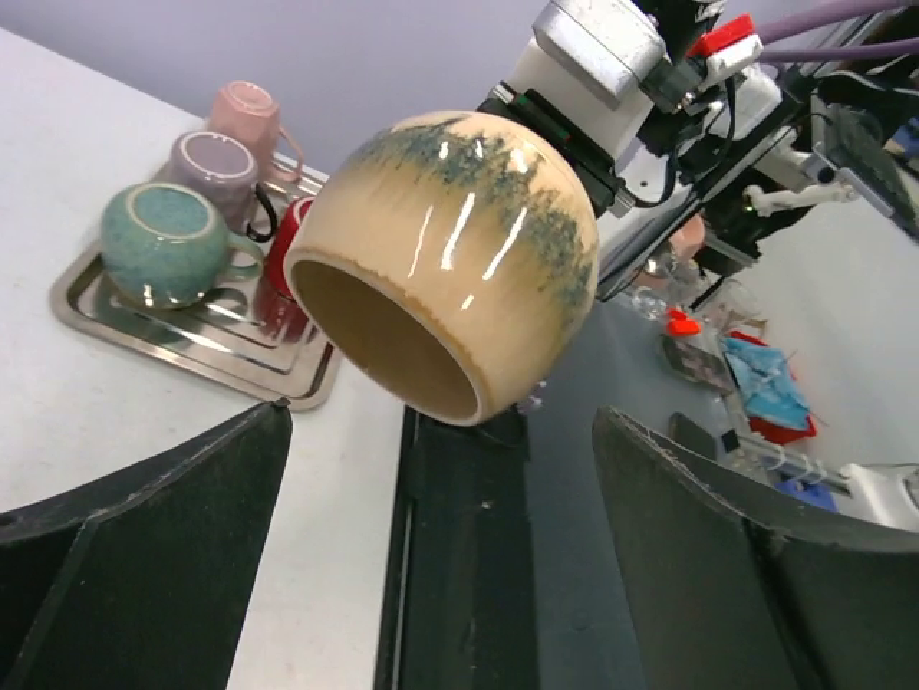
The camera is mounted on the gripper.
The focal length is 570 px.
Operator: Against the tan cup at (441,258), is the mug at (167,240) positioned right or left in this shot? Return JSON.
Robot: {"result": "left"}
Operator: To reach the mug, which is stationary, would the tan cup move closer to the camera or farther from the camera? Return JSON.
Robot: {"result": "farther"}
